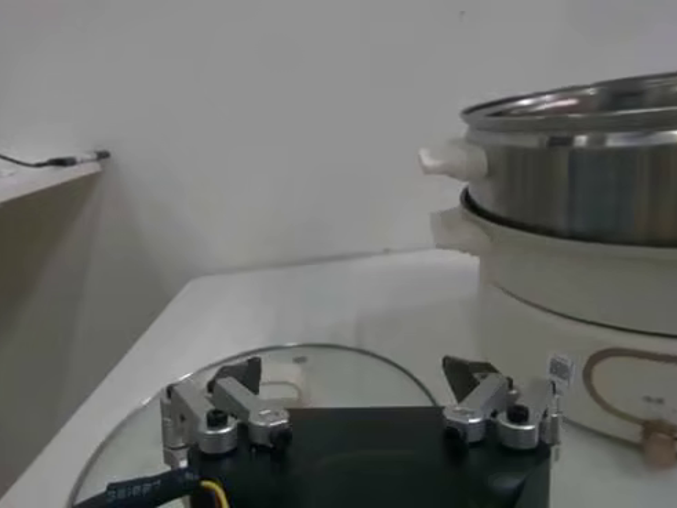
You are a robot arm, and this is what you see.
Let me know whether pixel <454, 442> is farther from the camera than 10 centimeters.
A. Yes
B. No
A
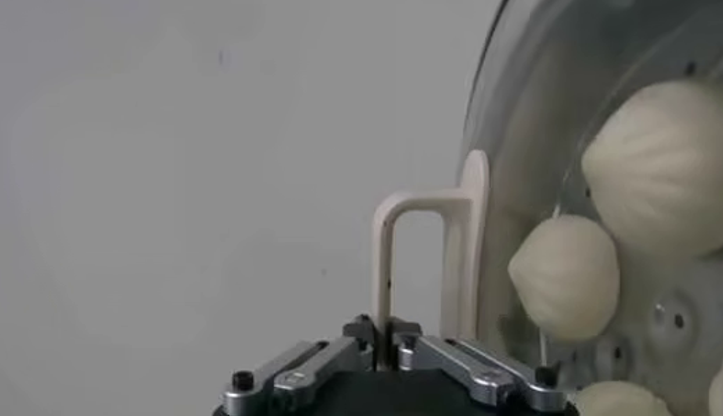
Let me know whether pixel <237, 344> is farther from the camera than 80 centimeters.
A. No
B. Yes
A
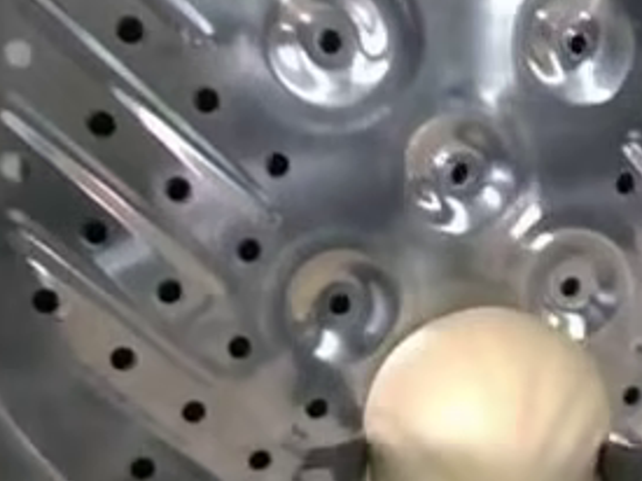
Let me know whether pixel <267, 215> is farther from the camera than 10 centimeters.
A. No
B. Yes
B
